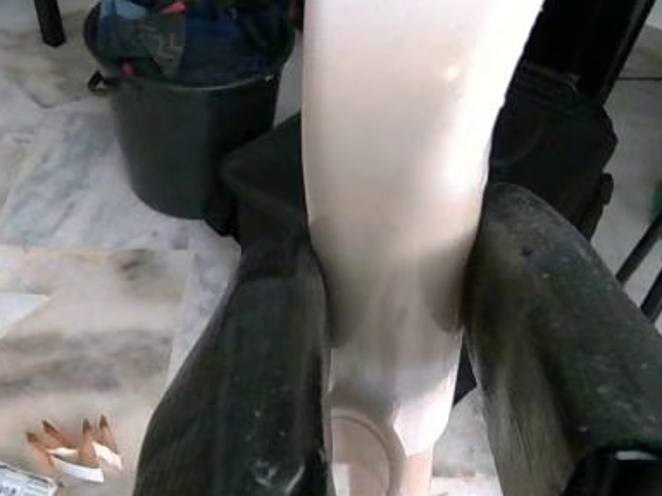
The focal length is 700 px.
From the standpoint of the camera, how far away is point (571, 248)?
0.242 feet

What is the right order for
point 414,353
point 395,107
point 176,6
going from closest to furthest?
point 395,107, point 414,353, point 176,6

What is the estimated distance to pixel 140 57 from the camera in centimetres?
89.6

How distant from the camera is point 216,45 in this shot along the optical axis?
3.024 feet

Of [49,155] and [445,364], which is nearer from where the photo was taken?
[445,364]

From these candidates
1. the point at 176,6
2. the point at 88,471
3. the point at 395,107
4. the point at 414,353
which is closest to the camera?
the point at 395,107

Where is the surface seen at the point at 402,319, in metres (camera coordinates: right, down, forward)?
(0.009, 0.009, 0.089)

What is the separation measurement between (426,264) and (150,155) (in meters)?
0.94

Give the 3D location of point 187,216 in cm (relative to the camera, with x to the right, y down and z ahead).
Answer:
(-21.9, -4.8, 105.9)

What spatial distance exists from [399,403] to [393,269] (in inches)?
0.96

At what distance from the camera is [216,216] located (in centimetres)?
104.0

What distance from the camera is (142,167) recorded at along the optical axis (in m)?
1.01

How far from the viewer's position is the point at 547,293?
2.62 inches

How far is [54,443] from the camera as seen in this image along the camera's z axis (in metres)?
0.77

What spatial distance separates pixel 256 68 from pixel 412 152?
35.04 inches

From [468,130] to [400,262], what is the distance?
18 mm

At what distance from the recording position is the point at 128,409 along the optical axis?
2.779ft

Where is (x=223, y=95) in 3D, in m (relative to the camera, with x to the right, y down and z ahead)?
(-0.136, -0.192, 0.881)

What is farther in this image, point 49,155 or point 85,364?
point 49,155

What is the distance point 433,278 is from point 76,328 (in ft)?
2.97

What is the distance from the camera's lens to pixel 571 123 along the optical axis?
949mm

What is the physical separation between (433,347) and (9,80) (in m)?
1.34

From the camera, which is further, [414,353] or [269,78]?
[269,78]
